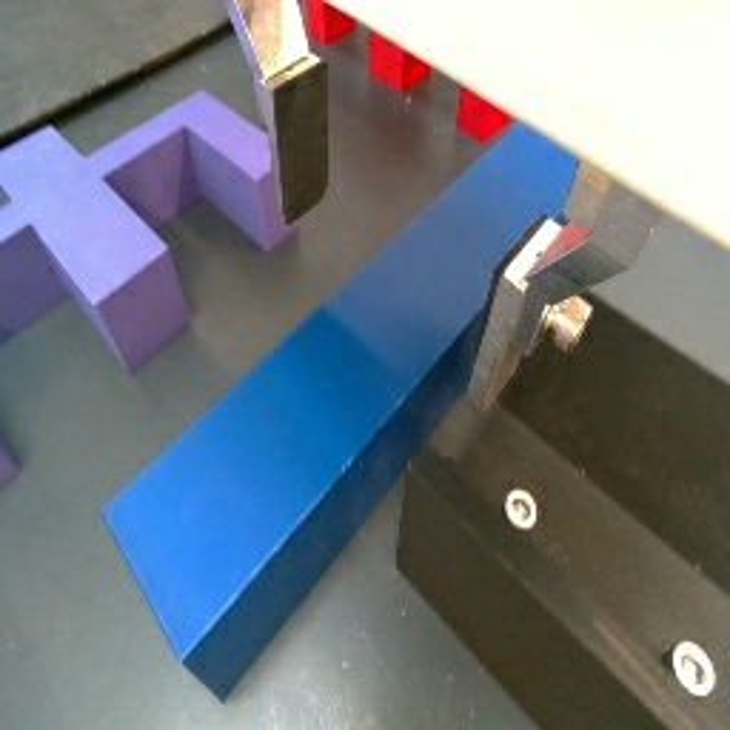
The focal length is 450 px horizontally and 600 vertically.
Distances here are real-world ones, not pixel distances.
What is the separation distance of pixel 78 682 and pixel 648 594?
0.16m

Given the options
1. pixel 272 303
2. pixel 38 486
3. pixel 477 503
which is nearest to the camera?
pixel 477 503

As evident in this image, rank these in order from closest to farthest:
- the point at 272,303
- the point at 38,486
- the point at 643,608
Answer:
the point at 643,608 → the point at 38,486 → the point at 272,303

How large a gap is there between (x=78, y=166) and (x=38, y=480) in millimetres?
102

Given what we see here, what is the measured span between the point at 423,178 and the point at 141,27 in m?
0.20

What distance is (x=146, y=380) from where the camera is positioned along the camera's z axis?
174mm

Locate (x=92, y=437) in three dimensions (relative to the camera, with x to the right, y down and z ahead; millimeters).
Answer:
(-97, 19, 162)

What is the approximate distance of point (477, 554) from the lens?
9.7cm

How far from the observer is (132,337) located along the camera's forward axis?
17.0 centimetres

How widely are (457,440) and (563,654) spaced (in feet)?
0.24

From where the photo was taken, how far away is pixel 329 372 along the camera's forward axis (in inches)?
5.08

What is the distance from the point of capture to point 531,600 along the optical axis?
90 millimetres

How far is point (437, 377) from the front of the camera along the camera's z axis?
0.14m

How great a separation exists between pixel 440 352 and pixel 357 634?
0.219 ft

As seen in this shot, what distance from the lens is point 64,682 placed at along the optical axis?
125 mm

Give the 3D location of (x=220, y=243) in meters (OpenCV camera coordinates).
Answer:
(-0.064, -0.044, 0.212)

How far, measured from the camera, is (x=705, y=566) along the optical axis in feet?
0.43

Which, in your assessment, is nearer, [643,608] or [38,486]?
[643,608]

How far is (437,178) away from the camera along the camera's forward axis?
0.24 m

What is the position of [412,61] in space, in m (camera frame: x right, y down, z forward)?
(0.034, -0.142, 0.273)

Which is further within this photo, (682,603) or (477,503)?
(682,603)

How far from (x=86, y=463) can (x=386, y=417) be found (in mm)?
111

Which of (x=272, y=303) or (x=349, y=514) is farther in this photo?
(x=272, y=303)
